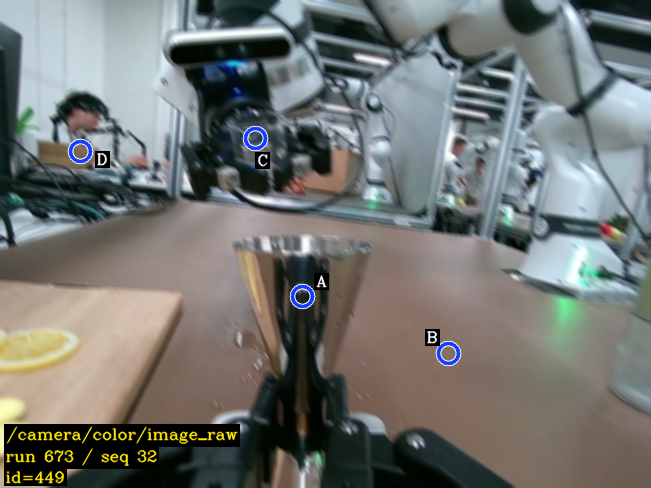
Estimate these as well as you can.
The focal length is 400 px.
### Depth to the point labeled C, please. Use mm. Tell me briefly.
318 millimeters, roughly.

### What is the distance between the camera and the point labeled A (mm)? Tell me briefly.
Looks like 119 millimeters.

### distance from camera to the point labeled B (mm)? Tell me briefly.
The depth is 430 millimeters.

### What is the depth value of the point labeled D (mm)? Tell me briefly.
2285 millimeters or so.

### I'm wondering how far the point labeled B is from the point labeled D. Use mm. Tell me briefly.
Straight line: 2531 millimeters.

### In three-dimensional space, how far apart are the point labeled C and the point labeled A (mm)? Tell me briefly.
It's about 230 millimeters.

